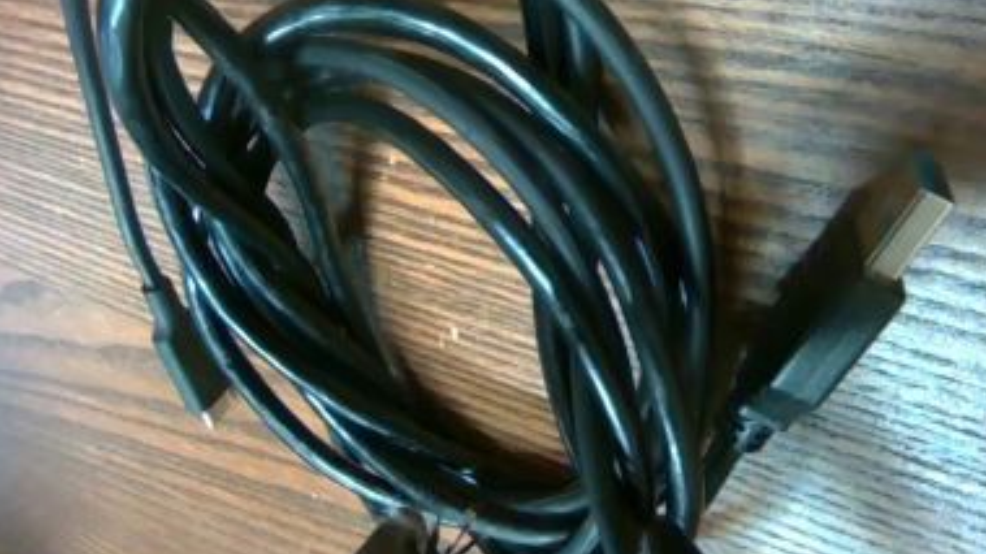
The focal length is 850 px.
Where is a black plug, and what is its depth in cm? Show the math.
Location: (839, 303)
Edges: (741, 417), (941, 170)
Apparent size = √((941 - 741)² + (417 - 170)²) = 318 px
Physical size ≈ 4.1 cm
Depth = focal length · physical size / apparent size = 850 · 4.1 / 318 = 11.0 cm
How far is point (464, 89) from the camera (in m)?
0.111
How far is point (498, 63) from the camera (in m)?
0.107
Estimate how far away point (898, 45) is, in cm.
9.9
